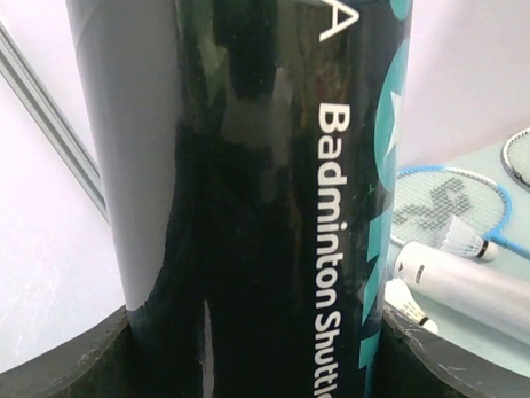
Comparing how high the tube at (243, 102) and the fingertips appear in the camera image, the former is higher.
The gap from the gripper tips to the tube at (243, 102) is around 88 millimeters.
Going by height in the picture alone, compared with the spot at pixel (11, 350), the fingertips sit higher.
